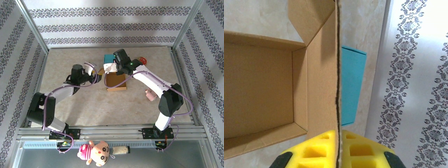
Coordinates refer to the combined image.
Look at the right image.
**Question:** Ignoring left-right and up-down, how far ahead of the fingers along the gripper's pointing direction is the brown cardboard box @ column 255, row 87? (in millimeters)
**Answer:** 126 millimeters

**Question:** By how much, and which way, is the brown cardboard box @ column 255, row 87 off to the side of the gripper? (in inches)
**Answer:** 5.0 inches to the left

